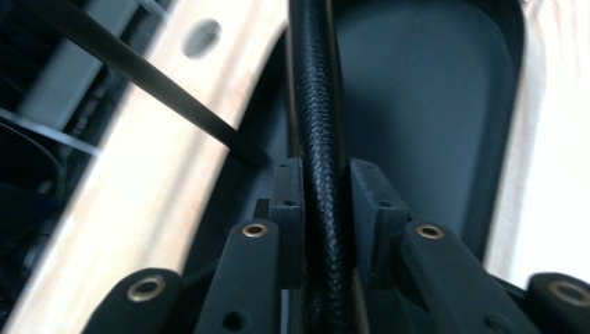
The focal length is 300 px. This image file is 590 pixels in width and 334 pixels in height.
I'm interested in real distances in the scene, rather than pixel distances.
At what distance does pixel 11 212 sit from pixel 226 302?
1.533 meters

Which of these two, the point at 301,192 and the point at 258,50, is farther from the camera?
the point at 258,50

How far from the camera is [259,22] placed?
292 millimetres

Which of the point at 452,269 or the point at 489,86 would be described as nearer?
the point at 452,269

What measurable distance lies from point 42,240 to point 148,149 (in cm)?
164.3

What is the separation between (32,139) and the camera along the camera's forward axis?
136.1 centimetres

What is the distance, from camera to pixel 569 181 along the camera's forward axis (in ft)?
0.468

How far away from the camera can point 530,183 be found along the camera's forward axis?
0.149 m

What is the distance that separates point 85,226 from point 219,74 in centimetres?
19.9

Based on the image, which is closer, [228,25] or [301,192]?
[301,192]

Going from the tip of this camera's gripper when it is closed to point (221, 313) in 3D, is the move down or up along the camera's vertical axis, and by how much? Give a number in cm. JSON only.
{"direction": "down", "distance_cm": 1.7}

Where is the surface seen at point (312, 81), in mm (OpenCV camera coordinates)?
(7, -35, 124)

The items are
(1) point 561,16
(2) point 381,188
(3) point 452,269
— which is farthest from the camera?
(1) point 561,16

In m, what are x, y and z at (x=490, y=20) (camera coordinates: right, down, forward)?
(0.118, -0.089, 0.182)

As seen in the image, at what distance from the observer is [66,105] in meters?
1.265

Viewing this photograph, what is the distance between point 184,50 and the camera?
1.091 ft

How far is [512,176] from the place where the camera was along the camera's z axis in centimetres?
15.4

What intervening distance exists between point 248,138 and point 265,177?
30 millimetres

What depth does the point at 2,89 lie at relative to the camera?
1.214m

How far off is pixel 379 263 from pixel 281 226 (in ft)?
0.091

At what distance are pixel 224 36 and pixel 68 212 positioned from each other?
0.809 feet

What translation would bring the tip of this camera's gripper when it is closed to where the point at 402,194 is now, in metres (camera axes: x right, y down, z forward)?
(0.052, 0.008, 0.059)

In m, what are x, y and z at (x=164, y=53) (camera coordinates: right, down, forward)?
(-0.151, -0.132, 0.348)

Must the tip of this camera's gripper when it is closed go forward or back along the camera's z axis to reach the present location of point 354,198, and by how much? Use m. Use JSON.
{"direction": "back", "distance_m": 0.018}

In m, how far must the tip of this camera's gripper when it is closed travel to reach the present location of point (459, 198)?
0.090

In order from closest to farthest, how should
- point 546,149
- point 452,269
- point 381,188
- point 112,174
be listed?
point 452,269
point 381,188
point 546,149
point 112,174

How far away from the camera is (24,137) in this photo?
133.5cm
